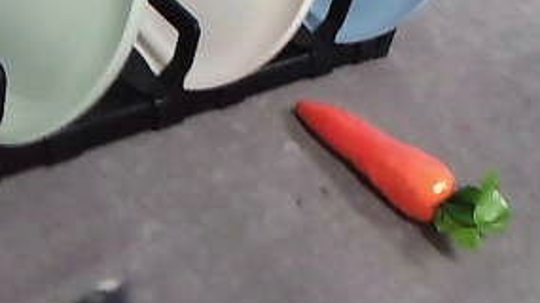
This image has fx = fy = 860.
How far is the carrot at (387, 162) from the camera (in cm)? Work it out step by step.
Real span ≈ 16.5 cm
Endpoints: (301, 120), (506, 222)
Span in the image = √((506 - 301)² + (222 - 120)²) = 229 px
Depth = focal length · real span / span in the image = 860 · 16.5 / 229 = 62.0 cm
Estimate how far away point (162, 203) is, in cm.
53.2
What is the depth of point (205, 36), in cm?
59.6
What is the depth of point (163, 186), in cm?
54.3
